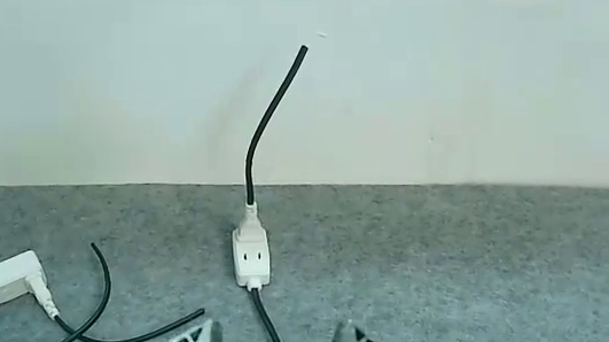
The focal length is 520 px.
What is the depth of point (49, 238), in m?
0.48
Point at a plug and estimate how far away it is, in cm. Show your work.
Pixel: (250, 250)
Edge pixels: (246, 204), (254, 287)
Apparent size = √((254 − 246)² + (287 − 204)²) = 83 px
Real size ≈ 7.3 cm
Distance from the camera = focal length × real size / apparent size = 520 × 7.3 / 83 = 45.7 cm
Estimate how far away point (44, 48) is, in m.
0.43
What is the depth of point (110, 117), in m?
0.48
